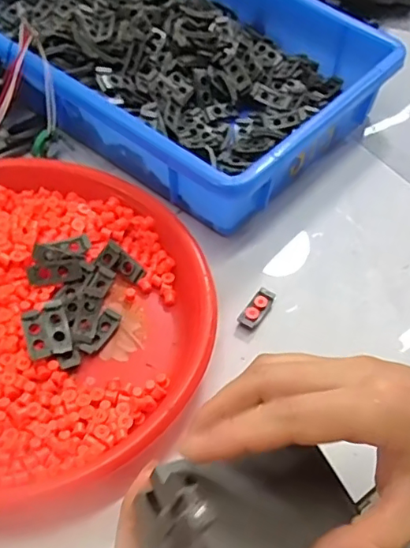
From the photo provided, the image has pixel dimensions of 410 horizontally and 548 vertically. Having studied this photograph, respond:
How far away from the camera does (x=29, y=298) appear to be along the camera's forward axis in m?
0.369

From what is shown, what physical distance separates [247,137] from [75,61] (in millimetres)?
156

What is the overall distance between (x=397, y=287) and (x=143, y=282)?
0.642 feet

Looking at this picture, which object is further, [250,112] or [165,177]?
[250,112]

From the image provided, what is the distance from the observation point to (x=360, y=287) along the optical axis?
16.11 inches

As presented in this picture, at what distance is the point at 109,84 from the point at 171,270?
0.184 metres

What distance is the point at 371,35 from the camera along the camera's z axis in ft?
1.693

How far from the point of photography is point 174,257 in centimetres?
39.0

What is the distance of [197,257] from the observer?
0.374 meters

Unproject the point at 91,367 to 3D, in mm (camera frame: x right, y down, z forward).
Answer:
(-74, 65, 344)

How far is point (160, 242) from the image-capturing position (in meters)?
0.401

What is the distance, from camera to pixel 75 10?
54.3 cm

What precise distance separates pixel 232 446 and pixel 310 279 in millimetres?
251

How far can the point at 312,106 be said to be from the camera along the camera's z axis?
50.1cm

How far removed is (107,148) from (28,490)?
292 mm

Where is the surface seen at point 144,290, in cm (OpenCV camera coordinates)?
(-4.2, 1.7, 38.6)

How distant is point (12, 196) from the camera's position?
42.3cm

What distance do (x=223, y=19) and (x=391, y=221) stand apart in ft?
0.833

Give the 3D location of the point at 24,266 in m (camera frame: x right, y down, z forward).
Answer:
(-0.125, 0.000, 0.385)
